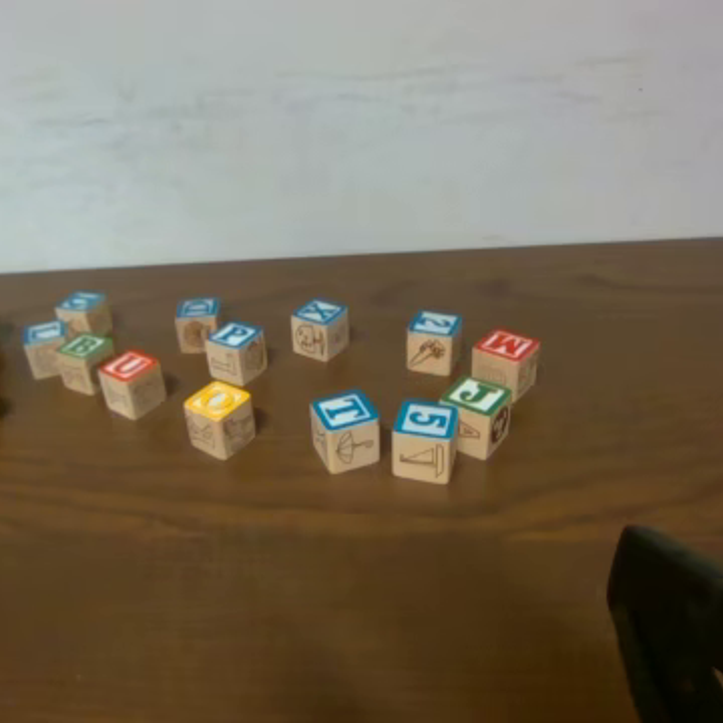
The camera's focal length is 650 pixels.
1. Along the direction of approach, how far does the red-faced cube near (133, 382) lie ahead of the tips (millimeters)?
296 millimeters
2. From the wrist camera, does the red-faced cube near (133, 382) show up left or right of the gripper?
left
